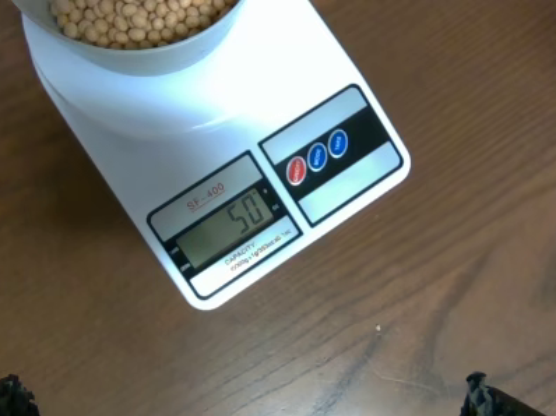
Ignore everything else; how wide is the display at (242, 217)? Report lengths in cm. 2.0 centimetres
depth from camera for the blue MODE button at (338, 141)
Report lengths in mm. 255 millimetres
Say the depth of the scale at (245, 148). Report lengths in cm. 24.8 centimetres
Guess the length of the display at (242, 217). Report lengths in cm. 5.1 centimetres
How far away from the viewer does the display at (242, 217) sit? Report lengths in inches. 9.8 inches
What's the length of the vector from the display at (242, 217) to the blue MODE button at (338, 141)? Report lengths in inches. 2.7 inches
